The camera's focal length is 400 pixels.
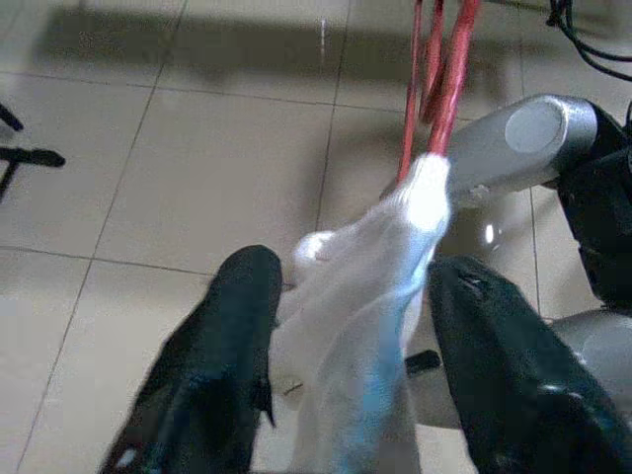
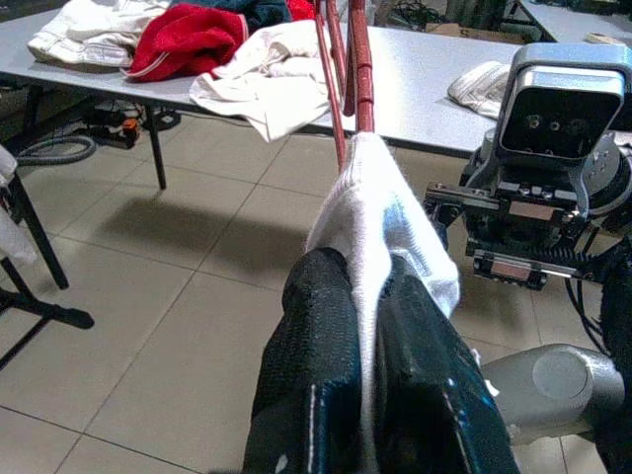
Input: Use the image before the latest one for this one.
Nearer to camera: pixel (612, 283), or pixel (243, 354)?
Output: It looks like pixel (243, 354) is nearer.
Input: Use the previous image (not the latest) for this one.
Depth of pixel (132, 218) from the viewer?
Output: It's about 102.0 centimetres away.
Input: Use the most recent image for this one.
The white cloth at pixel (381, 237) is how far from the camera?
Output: I'd say 7.9 centimetres.
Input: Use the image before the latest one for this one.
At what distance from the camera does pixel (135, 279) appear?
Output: I'd estimate 96.4 centimetres.
